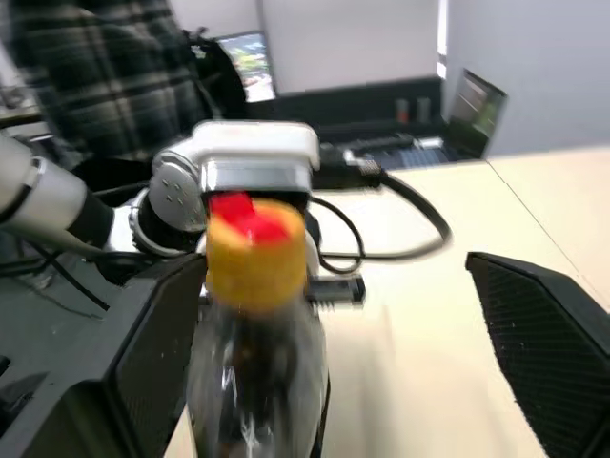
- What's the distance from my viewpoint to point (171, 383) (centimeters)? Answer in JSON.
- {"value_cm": 7.4}
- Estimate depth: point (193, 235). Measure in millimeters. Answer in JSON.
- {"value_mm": 297}
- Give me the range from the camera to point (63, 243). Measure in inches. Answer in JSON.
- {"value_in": 11.6}
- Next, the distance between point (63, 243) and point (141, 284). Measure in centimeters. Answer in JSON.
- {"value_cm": 27.2}
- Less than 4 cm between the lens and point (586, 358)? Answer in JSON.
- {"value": false}
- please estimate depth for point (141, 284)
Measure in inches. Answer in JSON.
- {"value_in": 2.9}
